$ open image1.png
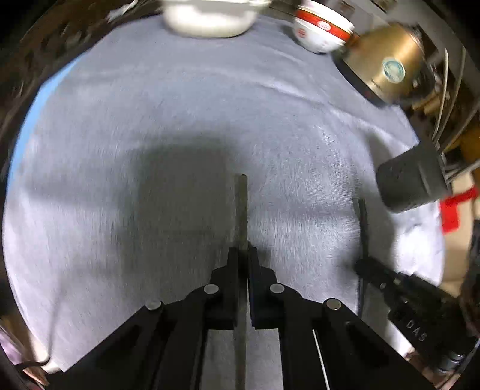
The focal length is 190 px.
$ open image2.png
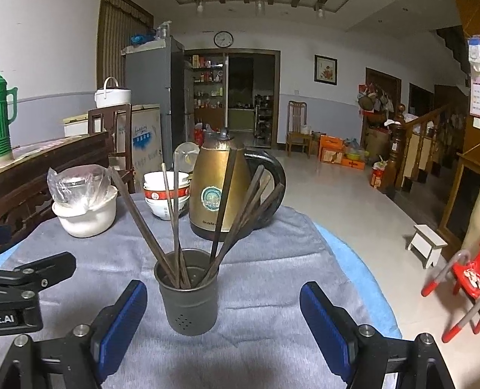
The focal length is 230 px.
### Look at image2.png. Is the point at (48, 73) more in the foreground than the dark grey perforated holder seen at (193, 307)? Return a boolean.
false

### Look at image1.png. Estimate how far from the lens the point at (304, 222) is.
The camera is 158 mm from the point at (304, 222).

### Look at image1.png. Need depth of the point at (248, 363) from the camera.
It's about 115 mm away.

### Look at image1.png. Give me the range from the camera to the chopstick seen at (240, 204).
148 mm or so.

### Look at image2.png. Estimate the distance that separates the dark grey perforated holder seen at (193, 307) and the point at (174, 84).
Looks like 2999 mm.

